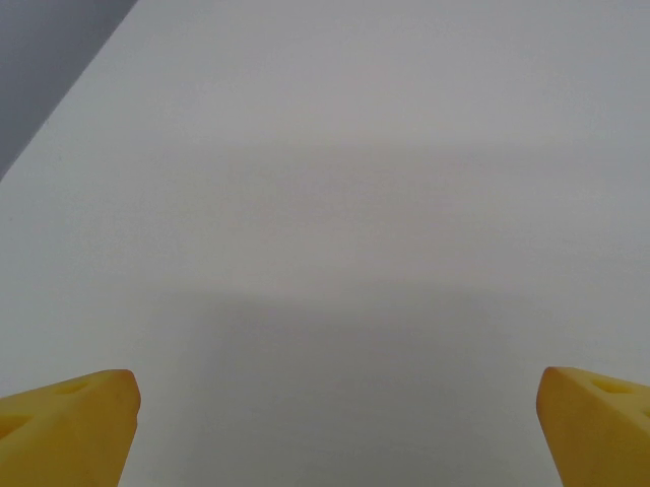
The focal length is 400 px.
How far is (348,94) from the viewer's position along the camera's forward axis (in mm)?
248

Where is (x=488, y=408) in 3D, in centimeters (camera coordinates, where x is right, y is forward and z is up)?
(6.1, 14.5, -6.0)

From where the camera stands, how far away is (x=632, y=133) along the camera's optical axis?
209 mm

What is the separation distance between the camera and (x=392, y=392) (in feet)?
0.50

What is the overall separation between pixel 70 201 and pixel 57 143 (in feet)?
0.19

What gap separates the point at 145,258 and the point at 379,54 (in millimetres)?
198

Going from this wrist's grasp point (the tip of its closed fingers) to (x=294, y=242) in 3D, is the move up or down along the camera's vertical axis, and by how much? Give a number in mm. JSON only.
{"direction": "up", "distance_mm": 35}

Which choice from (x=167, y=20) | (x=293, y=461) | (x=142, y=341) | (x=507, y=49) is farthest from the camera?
(x=167, y=20)

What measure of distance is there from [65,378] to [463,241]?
0.18 m

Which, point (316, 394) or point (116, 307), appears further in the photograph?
point (116, 307)

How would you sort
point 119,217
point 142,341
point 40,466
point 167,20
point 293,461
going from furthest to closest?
point 167,20 → point 119,217 → point 142,341 → point 293,461 → point 40,466

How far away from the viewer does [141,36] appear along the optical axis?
0.32m

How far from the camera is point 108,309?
0.603 ft

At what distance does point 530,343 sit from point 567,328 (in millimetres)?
17

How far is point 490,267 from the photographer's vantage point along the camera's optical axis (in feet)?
0.57

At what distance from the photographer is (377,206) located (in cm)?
20.0

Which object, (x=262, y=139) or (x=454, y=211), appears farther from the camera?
(x=262, y=139)

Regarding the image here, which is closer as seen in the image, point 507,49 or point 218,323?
point 218,323

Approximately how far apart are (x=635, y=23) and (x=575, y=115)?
0.10 meters

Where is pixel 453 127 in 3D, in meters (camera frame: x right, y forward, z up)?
(0.074, 0.224, 0.066)

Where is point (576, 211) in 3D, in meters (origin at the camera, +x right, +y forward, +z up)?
(0.120, 0.186, 0.015)

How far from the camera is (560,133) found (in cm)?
21.3

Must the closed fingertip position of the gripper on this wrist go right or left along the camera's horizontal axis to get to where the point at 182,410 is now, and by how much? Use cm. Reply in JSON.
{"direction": "left", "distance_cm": 5.7}

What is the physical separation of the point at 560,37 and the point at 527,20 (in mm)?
27

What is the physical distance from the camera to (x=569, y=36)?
25.8cm

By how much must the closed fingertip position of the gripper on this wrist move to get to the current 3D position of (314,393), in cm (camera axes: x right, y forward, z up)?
(-0.5, 6.1, -2.4)

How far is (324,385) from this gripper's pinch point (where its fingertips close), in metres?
0.07
